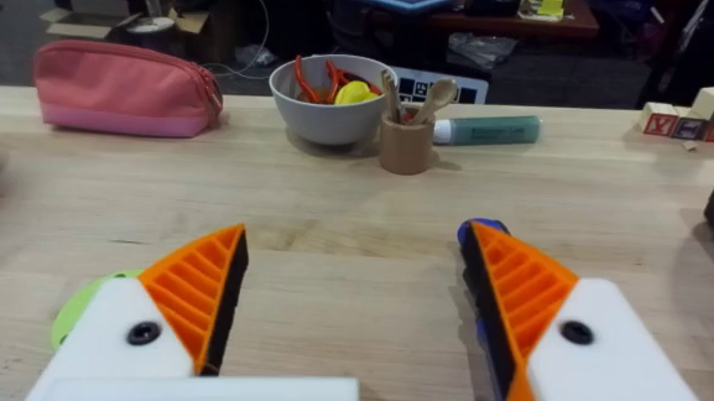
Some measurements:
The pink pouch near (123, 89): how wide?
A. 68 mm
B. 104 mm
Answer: B
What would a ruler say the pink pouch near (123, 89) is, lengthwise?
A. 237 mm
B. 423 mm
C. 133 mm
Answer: A
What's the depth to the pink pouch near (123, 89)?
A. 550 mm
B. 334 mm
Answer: A
